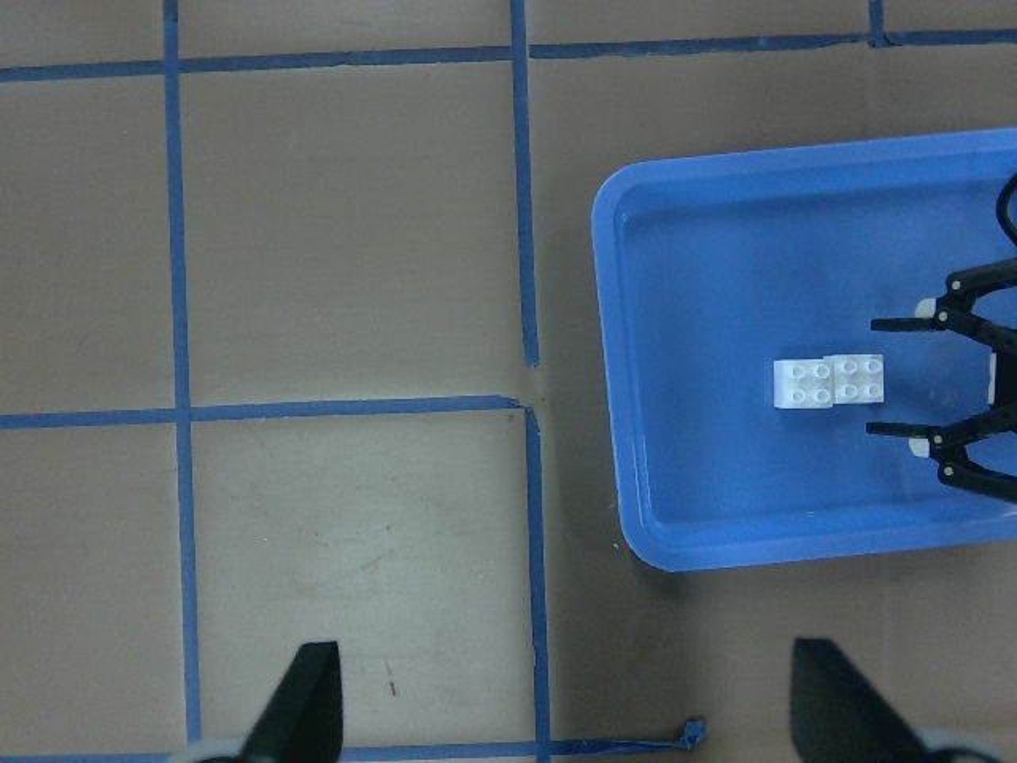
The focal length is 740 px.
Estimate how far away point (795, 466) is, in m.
0.507
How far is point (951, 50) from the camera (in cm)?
50.7
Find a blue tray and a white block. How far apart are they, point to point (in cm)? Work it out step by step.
Blue tray: at (742, 261), depth: about 50.7 cm
White block: at (803, 382), depth: about 48.6 cm
Gap across the image: about 9.0 cm
Depth gap = 50.7 - 48.6 = 2.1 cm
Straight-line distance = sqrt(gap across the image^2 + depth gap^2) = sqrt(9.0^2 + 2.1^2) = 9.2 cm
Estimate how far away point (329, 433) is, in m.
0.511
